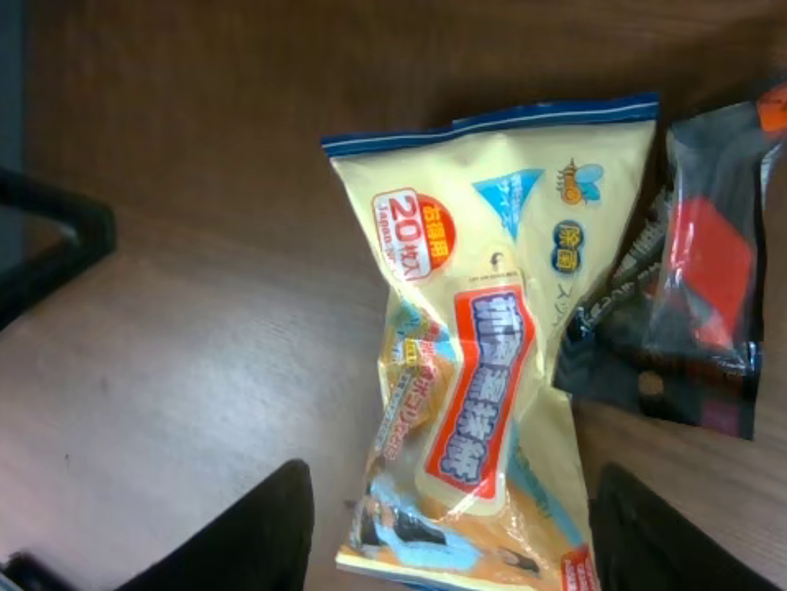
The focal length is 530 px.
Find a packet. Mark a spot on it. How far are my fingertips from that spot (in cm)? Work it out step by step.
Where the fingertips would meet: at (448, 489), depth ~ 9.5 cm
Packet: at (659, 347), depth ~ 20.5 cm
Ahead = object depth - fingertip depth = 20.5 - 9.5 = 11.0 cm
Right of the fingertips ~ 8.1 cm
Down from the fingertips ~ -1.4 cm
Straight-line distance = sqrt(ahead**2 + right**2 + down**2) = sqrt(11.0**2 + 8.1**2 + (-1.4)**2) = 13.7 cm
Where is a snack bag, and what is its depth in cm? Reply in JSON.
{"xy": [492, 197], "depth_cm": 21.7}
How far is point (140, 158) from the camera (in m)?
0.334
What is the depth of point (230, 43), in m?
0.293
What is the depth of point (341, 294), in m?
0.289
